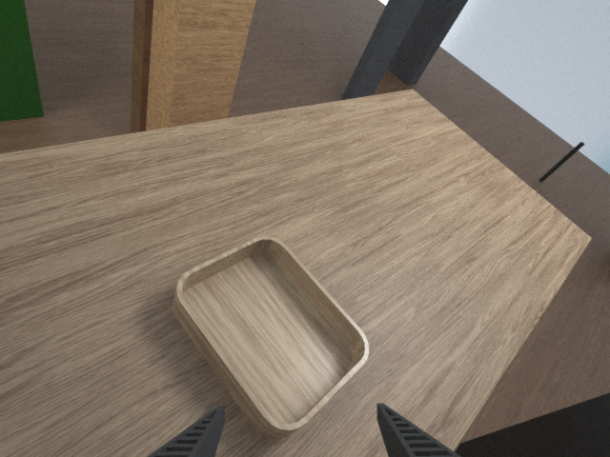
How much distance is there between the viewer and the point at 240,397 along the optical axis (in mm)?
326

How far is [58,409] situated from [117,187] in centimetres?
24.6

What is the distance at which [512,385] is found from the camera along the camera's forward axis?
157.9 centimetres

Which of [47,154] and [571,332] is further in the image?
[571,332]

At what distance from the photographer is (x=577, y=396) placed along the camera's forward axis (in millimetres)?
1670

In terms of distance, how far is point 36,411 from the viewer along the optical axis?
0.284m

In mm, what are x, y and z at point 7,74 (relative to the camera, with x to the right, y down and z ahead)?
(-1112, -574, 1392)

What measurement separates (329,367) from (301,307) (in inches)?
2.81

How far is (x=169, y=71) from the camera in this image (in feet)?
4.422

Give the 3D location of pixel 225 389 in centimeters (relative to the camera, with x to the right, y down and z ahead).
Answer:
(-7.3, 14.8, 34.2)

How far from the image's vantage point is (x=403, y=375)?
1.371 ft

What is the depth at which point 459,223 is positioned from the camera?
0.652 m

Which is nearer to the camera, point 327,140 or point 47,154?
point 47,154

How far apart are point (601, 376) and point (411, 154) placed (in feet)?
6.046

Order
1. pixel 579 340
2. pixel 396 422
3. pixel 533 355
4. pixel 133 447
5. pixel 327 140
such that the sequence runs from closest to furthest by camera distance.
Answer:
pixel 396 422
pixel 133 447
pixel 327 140
pixel 533 355
pixel 579 340

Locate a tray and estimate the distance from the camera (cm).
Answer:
[270, 333], 38.9 cm

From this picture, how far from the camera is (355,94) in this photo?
256.8cm
